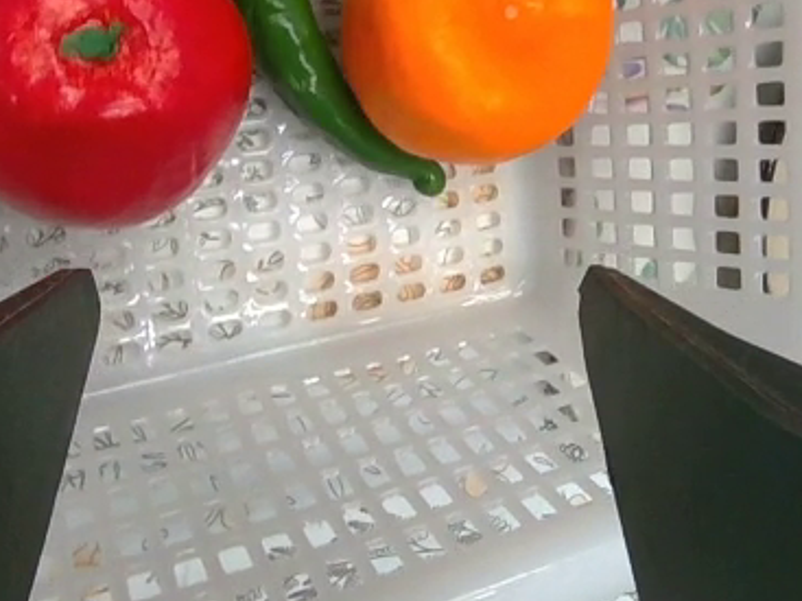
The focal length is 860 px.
<question>I need the white basket located at 335,486 at the food located at 84,49. Do I move it left or right in the picture?
[A] left
[B] right</question>
<answer>[A]</answer>
<question>Which way in the image, up or down, should the robot move the white basket located at 335,486 to put it at the food located at 84,49?
[A] up
[B] down</question>
<answer>[A]</answer>
<question>Would the fingertips stop short of being level with the food located at 84,49 if the gripper moved 80 millimetres the way it points?
[A] Yes
[B] No</question>
<answer>[B]</answer>
